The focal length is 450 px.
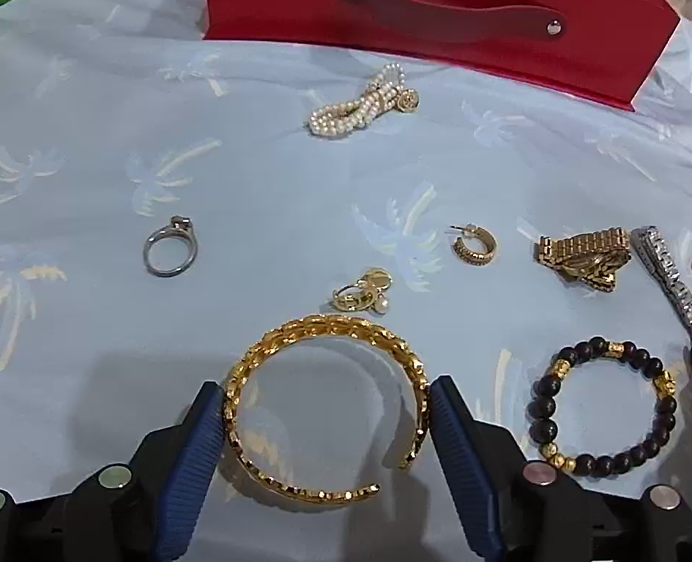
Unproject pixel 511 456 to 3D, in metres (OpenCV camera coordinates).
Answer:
(0.034, 0.035, 0.082)

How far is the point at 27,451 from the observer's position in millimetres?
108

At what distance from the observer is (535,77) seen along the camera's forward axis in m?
0.275

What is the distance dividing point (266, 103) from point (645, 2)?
0.259m

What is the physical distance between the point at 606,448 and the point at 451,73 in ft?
0.735

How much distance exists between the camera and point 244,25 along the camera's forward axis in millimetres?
251

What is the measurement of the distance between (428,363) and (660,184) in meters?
0.215

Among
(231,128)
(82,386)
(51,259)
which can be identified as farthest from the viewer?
(231,128)

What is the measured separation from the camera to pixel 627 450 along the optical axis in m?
0.134

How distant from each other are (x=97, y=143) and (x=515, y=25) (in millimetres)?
250

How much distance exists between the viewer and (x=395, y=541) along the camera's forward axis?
11.2 cm

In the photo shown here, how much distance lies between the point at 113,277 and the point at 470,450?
132 millimetres

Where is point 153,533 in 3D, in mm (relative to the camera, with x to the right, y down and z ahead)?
(-32, 43, 62)

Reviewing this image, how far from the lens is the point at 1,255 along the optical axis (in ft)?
0.479

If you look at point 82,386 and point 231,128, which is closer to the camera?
point 82,386

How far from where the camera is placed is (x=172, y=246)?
160 mm

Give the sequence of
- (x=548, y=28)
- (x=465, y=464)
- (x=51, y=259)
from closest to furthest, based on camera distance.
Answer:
(x=465, y=464) → (x=51, y=259) → (x=548, y=28)

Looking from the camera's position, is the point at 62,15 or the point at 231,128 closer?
the point at 231,128

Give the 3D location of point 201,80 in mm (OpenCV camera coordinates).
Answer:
(-81, -113, 227)

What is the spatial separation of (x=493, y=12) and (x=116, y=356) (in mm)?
254

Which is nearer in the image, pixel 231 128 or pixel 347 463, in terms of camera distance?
pixel 347 463

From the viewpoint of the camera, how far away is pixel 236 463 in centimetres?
12.0

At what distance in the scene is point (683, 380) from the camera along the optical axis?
153 mm
